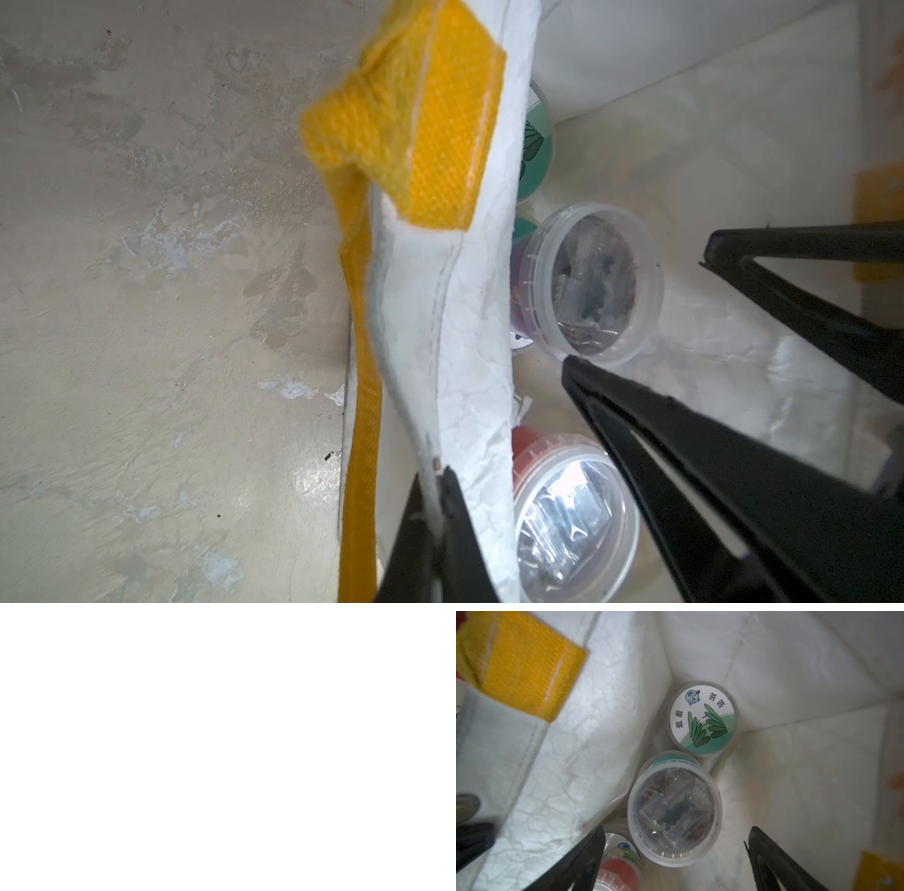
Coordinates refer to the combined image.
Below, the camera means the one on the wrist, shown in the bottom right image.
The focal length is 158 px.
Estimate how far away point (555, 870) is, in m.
0.06
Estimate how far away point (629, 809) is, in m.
0.12
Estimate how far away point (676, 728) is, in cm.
17.9
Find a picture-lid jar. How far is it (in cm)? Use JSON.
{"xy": [701, 717], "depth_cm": 17.8}
